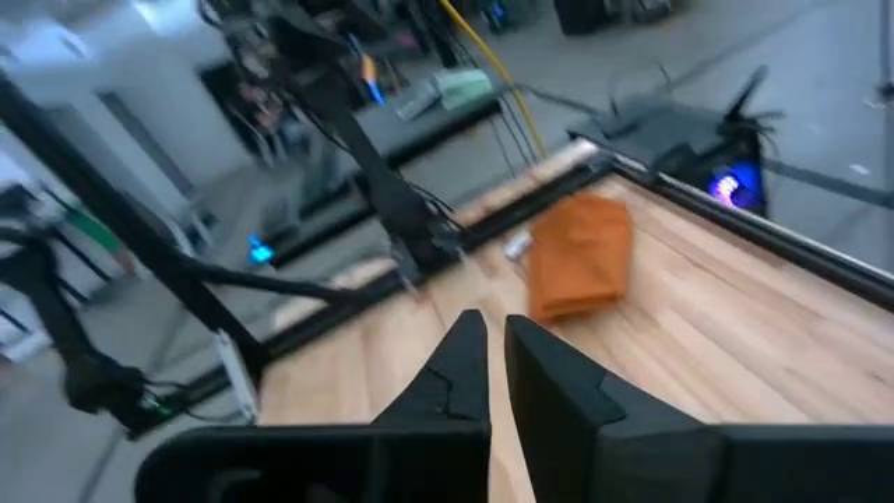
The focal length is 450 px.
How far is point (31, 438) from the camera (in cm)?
276.3
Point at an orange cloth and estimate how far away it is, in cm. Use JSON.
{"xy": [580, 259], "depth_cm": 62.8}
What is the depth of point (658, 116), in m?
1.269
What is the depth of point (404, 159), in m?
1.018
